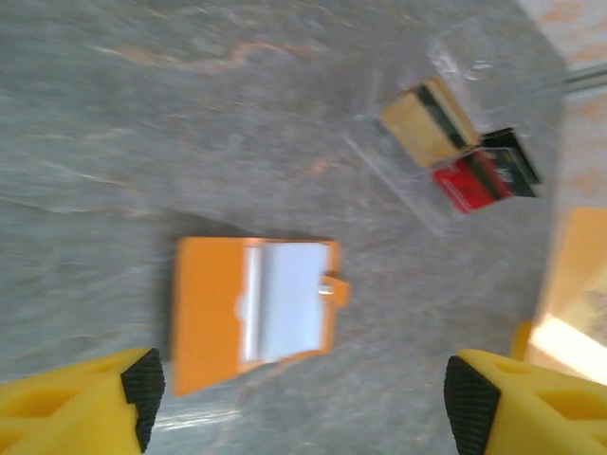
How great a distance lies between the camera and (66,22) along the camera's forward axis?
216 mm

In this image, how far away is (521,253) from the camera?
598 mm

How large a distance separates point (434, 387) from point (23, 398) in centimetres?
48.3

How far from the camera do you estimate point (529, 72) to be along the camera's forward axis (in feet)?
1.94

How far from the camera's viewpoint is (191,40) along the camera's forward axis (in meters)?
0.26

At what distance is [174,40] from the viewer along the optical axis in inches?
10.00

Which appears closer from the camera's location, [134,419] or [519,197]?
[134,419]

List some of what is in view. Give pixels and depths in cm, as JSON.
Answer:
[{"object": "pale blue card", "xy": [289, 303], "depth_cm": 30.6}, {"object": "card holder", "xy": [203, 322], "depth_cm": 25.2}]

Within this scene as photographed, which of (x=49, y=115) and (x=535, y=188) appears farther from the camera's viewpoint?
(x=535, y=188)

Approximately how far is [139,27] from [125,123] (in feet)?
0.21

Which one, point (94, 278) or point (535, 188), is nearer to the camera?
point (94, 278)

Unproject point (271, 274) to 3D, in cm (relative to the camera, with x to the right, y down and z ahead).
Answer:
(-2.1, 3.6, 29.5)

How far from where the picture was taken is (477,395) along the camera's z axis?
0.269 ft

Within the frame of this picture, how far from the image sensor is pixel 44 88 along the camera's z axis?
8.31 inches

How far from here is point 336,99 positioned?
1.130ft

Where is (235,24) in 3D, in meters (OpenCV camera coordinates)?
(-0.048, -0.155, 0.280)

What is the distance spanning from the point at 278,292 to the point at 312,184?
0.10 metres

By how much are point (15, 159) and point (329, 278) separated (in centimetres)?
23.8
